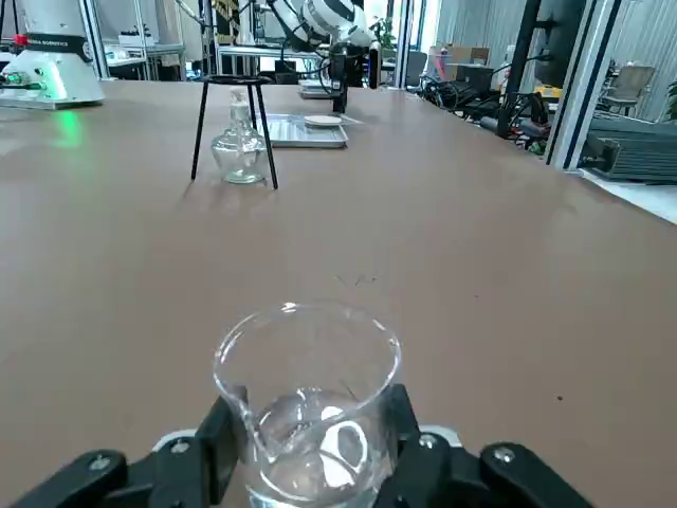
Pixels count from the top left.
<question>Could you tell me how far apart the lamp @ (x=239, y=156) and the tripod @ (x=238, y=79) really are? Round it.</question>
<answer>9 cm</answer>
<question>Find the distance between the lamp @ (x=239, y=156) and the camera. Round it.</question>
<answer>51 cm</answer>
<question>The tripod @ (x=238, y=79) farther than the point at (x=221, y=382) by? Round it.</question>
<answer>30 cm</answer>
